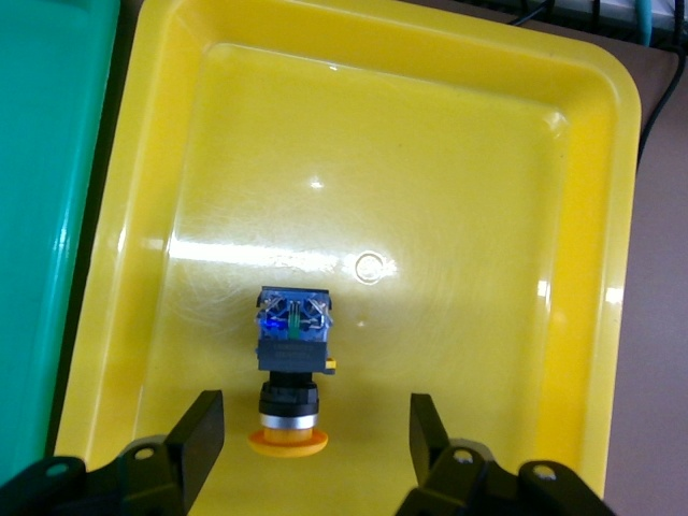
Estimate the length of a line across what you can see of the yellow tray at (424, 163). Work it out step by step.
Real span ≈ 26.3 cm
Opposite edges: (97, 238), (622, 290)
Apparent span = √((622 - 97)² + (290 - 238)²) = 528 px
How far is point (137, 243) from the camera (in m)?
0.197
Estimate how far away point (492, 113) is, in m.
0.246
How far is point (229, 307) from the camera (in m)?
0.220
